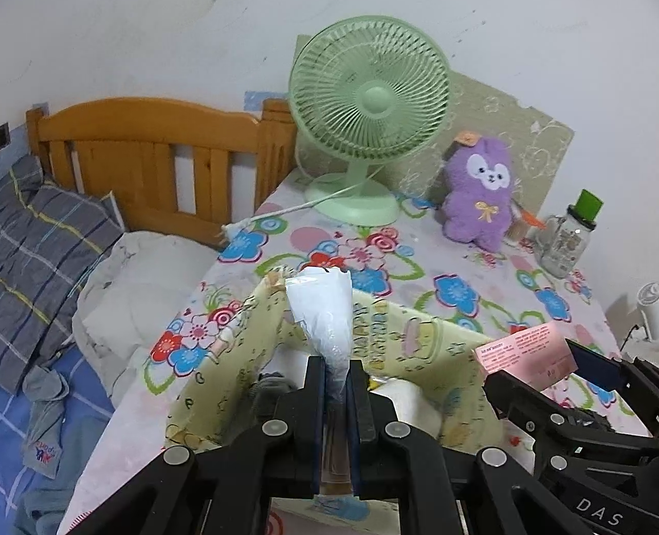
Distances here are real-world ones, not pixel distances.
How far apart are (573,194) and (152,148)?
100.6 centimetres

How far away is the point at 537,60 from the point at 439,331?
23.23 inches

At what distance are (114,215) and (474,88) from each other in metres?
0.92

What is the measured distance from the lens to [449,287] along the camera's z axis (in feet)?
1.42

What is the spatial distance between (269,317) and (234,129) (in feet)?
1.65

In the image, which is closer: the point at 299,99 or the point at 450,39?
the point at 299,99

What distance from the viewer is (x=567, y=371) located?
0.15 meters

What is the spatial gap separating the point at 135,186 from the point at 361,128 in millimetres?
665

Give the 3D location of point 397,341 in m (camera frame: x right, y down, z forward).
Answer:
(0.055, 0.060, 0.250)

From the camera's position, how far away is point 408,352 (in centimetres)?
25.1

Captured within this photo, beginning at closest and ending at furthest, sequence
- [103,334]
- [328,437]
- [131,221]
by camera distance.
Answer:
[328,437], [103,334], [131,221]

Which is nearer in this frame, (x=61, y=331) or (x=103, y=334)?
(x=103, y=334)

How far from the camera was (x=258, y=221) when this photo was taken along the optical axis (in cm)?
47.3

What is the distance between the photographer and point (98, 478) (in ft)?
0.52

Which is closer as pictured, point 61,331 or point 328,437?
point 328,437

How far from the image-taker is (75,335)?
51.6 centimetres

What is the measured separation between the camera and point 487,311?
1.333ft

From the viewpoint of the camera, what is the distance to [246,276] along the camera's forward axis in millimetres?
376

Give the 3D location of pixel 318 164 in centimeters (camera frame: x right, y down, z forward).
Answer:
(-2.3, -22.1, 65.3)

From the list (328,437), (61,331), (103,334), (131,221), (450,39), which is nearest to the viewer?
(328,437)

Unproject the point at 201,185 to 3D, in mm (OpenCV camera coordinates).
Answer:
(-305, -200, 697)

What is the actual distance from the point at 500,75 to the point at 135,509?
705mm

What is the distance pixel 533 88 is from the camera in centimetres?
45.6
